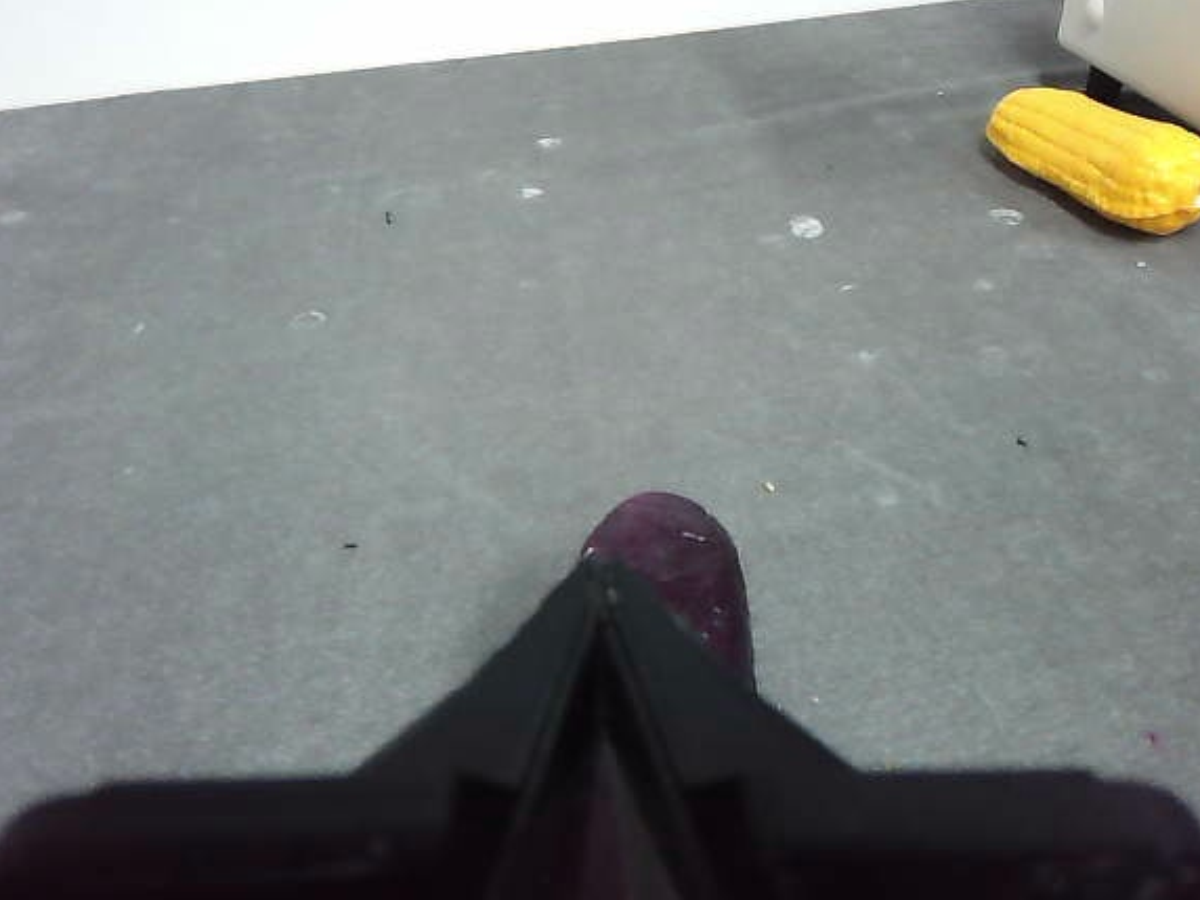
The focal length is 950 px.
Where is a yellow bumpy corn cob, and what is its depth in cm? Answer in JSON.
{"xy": [1150, 175], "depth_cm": 39.5}
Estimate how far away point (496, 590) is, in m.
0.277
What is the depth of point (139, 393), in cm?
37.2
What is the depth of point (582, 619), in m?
0.109
